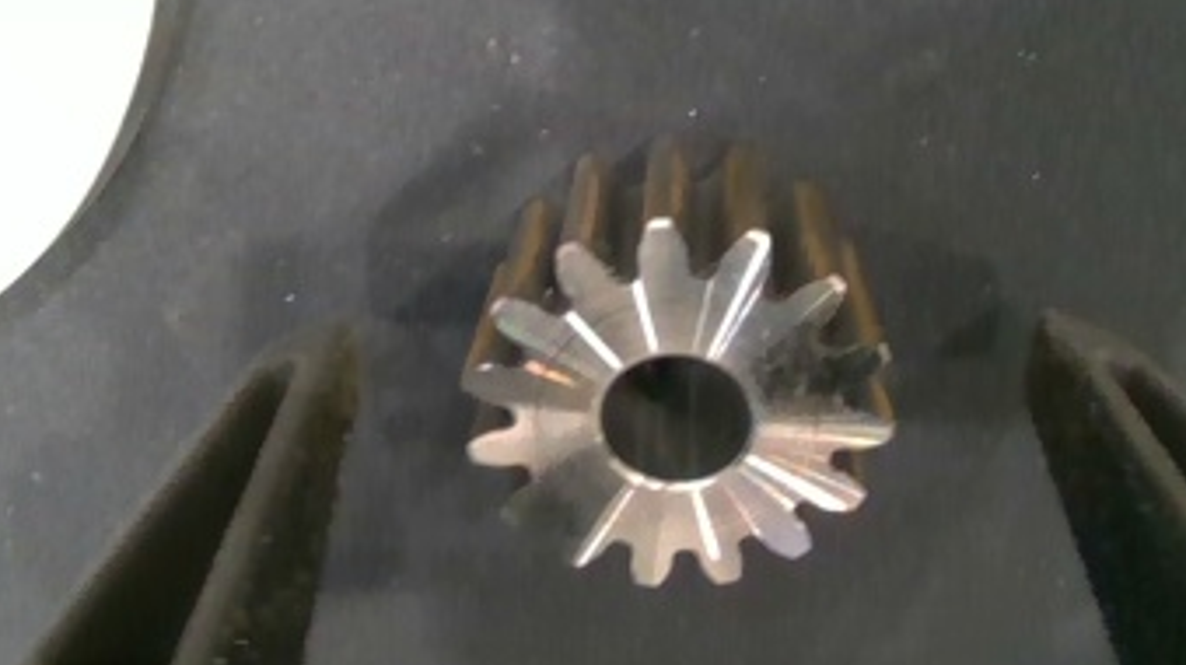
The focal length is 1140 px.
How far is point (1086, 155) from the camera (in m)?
0.119
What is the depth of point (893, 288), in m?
0.129
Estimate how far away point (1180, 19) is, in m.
0.112
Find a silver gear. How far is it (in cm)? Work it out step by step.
Position in the image: (676, 316)
Opposite edges: (491, 465), (827, 353)
Size in the image = √((827 - 491)² + (465 - 353)²) = 354 px
Real size ≈ 3.4 cm
Distance from the camera = focal length · real size / size in the image = 1140 · 3.4 / 354 = 10.9 cm
